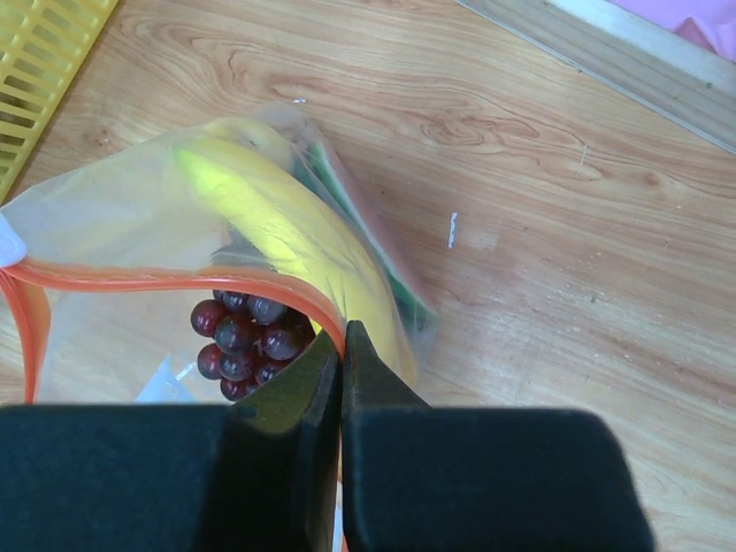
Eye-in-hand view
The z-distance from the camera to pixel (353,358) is 4 in.
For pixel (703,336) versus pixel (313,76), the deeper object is pixel (313,76).
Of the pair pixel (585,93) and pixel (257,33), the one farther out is pixel (257,33).
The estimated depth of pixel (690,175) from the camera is 12 in.
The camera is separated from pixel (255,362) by 9 in.
